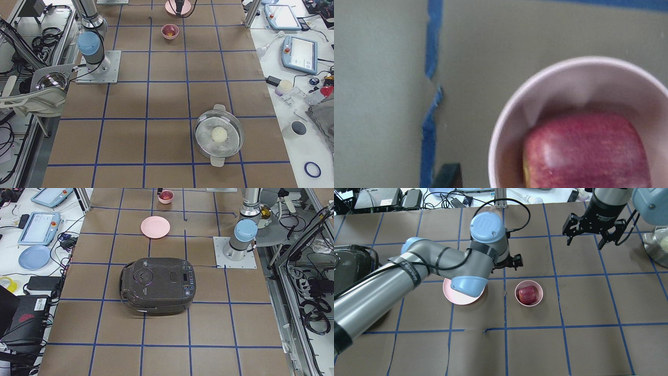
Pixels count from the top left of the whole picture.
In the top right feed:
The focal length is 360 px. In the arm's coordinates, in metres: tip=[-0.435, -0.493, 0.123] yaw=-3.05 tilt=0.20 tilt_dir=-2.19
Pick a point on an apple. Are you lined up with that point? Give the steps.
Apple: at (587, 177)
Where the gripper would land: (553, 146)
Offset right in the picture ≈ 0.019 m
Offset up in the picture ≈ -0.017 m
Picture right, in the arm's axes = (cos(yaw), sin(yaw)) = (cos(-3.05), sin(-3.05)) = (-0.996, -0.091)
Picture up, in the arm's axes = (-sin(yaw), cos(yaw)) = (0.091, -0.996)
Move = offset right × picture right + offset up × picture up = 0.019 × (-0.996, -0.091) + (-0.017) × (0.091, -0.996) = (-0.020, 0.015) m
Target = tip + move = (-0.435, -0.493) + (-0.020, 0.015) = (-0.455, -0.478) m
Distance to move = √((-0.020)² + 0.015²) = 0.025 m
Lined up (within 0.02 m)? 0.025 ≥ 0.02, so no
